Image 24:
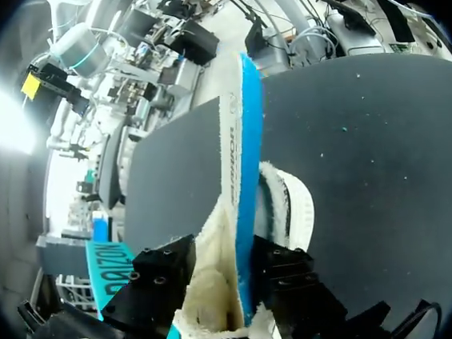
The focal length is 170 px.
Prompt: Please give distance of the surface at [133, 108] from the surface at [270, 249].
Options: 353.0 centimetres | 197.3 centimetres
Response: 353.0 centimetres

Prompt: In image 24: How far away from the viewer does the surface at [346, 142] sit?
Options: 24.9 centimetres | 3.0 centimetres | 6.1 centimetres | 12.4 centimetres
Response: 12.4 centimetres

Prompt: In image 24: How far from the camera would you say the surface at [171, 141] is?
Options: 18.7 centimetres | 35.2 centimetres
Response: 35.2 centimetres

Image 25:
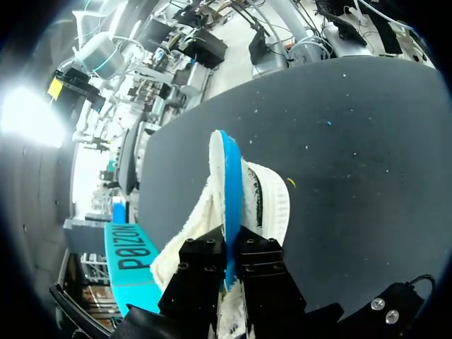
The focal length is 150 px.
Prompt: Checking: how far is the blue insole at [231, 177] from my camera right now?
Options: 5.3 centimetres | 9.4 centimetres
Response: 9.4 centimetres

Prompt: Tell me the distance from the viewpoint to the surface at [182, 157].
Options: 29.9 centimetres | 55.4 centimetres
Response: 29.9 centimetres

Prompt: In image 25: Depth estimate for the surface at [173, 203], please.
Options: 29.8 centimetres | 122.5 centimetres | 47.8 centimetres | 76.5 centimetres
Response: 29.8 centimetres

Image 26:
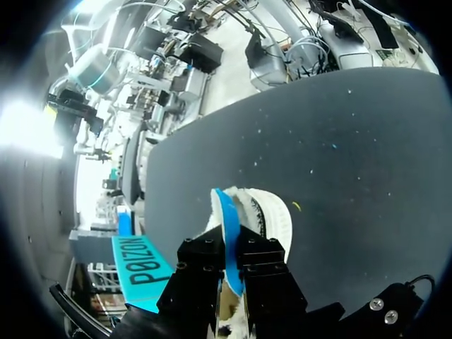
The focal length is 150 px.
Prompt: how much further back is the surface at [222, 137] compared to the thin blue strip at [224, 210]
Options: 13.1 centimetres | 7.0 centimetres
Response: 13.1 centimetres

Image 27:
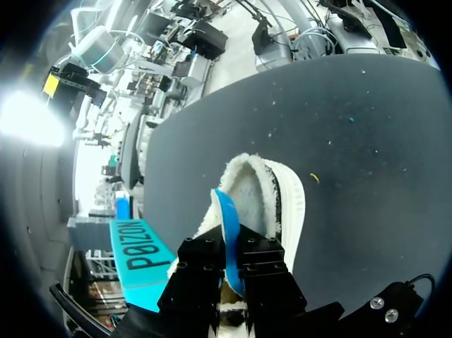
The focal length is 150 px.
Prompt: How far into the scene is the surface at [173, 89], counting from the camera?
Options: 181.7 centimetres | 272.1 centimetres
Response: 181.7 centimetres

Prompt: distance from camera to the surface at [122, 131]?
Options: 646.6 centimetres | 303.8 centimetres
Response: 303.8 centimetres

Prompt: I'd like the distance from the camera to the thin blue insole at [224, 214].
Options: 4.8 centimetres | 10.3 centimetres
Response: 10.3 centimetres

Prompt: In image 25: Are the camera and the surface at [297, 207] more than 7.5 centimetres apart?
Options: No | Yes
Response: Yes

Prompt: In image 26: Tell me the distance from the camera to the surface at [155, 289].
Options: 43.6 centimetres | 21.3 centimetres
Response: 21.3 centimetres

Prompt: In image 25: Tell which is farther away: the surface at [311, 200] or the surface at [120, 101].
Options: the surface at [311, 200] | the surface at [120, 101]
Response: the surface at [120, 101]

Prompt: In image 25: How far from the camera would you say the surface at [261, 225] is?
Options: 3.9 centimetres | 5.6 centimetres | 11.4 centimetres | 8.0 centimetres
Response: 11.4 centimetres

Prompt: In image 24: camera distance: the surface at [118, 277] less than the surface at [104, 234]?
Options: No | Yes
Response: Yes

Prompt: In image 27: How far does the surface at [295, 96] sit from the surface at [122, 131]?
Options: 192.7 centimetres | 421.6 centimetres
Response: 421.6 centimetres

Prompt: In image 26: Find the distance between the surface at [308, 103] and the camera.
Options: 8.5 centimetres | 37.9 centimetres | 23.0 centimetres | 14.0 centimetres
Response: 14.0 centimetres

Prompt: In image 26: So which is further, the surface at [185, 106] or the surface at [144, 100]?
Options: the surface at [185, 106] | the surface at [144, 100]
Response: the surface at [144, 100]

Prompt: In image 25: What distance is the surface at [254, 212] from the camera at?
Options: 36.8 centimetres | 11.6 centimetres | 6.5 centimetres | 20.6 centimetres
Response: 11.6 centimetres

